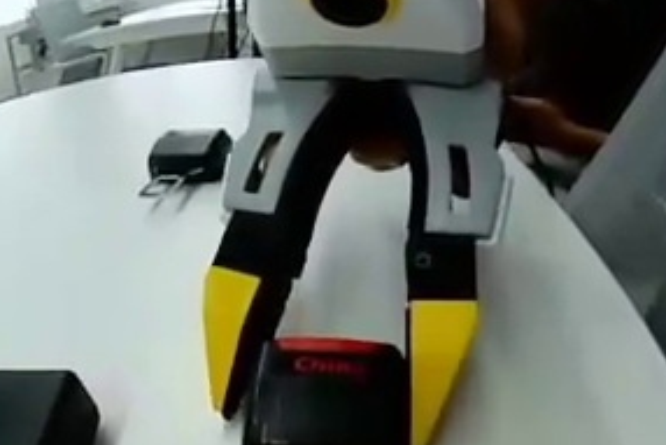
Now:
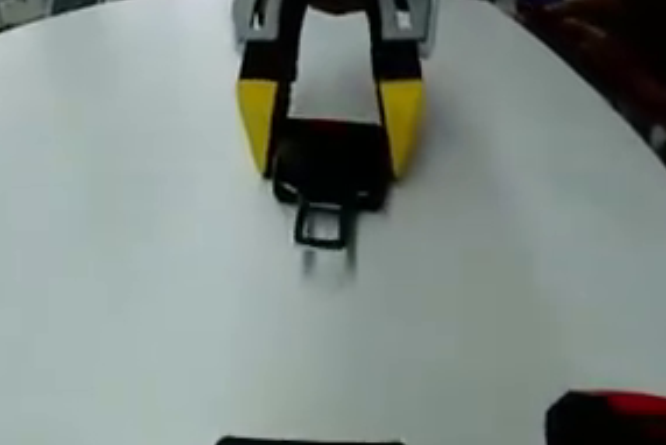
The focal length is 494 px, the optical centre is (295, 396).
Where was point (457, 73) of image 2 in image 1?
hidden
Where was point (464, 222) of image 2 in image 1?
hidden
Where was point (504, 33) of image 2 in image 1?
hidden
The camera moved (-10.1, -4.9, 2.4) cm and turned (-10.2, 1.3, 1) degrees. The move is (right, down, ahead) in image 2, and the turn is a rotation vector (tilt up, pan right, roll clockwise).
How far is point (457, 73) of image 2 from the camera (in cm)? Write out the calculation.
In image 1: hidden, so can't triangulate
Depth ≈ 30.3 cm
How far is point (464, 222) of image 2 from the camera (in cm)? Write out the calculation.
In image 1: hidden, so can't triangulate
Depth ≈ 20.7 cm
